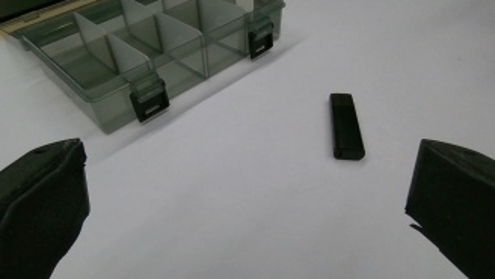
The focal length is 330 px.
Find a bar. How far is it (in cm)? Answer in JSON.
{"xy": [346, 127], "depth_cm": 21.6}
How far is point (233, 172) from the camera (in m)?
0.206
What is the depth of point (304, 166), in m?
0.206
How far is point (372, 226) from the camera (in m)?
0.174
